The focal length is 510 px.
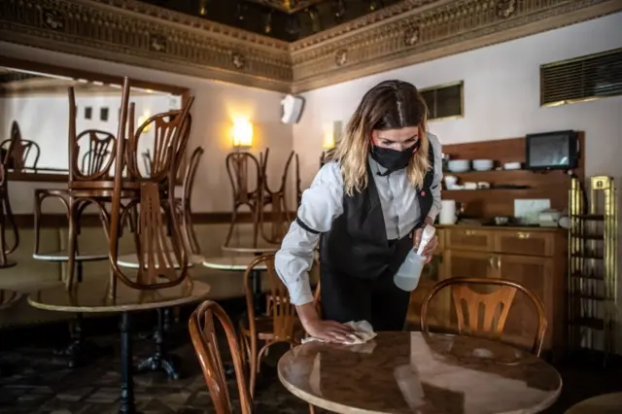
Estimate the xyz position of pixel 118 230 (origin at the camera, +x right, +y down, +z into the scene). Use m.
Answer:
(-0.91, 0.11, 2.38)

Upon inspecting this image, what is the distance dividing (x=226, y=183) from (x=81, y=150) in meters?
1.71

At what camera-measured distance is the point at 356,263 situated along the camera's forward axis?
1761mm

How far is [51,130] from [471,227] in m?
4.00

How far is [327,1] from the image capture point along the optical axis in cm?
617

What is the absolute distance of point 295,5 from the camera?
6383 mm

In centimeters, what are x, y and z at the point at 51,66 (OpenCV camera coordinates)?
(-249, -135, 484)

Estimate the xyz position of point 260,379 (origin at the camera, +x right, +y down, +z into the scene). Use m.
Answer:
(-0.33, 1.14, 3.34)

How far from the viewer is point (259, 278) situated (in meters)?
4.07

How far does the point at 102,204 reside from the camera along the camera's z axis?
259cm

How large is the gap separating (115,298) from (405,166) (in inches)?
60.3

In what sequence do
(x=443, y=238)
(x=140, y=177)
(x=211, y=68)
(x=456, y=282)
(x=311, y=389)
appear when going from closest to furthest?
(x=311, y=389) < (x=456, y=282) < (x=140, y=177) < (x=443, y=238) < (x=211, y=68)

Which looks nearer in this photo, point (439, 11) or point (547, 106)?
point (547, 106)

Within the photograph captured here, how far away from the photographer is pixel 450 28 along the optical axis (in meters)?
5.09

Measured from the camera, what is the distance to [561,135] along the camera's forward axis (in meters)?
4.13

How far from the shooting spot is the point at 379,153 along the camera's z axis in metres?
1.64

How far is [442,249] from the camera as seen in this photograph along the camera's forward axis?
4.52 meters

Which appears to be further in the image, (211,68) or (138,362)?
(211,68)

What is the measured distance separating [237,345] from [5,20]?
4711mm

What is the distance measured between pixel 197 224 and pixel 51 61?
7.16ft

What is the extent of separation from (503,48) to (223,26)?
3210mm

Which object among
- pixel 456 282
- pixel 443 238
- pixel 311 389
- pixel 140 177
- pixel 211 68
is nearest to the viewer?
pixel 311 389

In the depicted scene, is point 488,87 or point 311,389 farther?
point 488,87
